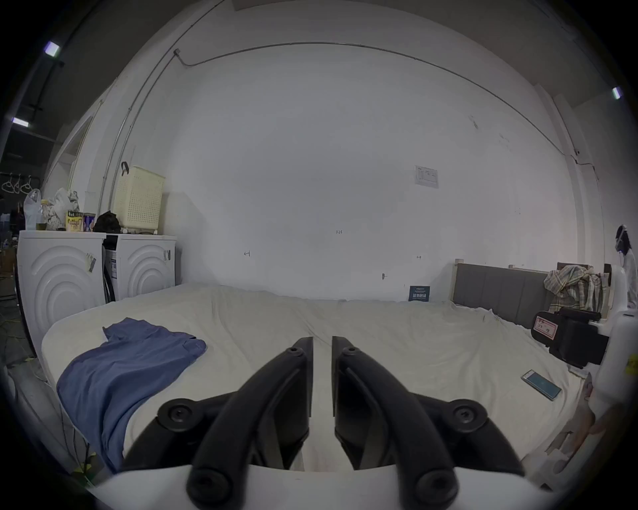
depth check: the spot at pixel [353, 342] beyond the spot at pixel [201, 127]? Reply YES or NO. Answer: NO.
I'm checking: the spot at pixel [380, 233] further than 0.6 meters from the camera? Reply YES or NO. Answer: YES.
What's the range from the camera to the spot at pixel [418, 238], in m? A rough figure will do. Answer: 1.3 meters.
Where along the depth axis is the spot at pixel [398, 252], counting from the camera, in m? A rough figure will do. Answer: 1.3 meters.
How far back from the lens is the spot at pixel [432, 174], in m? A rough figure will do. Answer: 1.2 meters.
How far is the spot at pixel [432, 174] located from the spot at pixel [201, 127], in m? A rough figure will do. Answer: 2.1 meters.
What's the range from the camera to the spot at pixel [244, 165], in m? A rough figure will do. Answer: 1.3 meters.
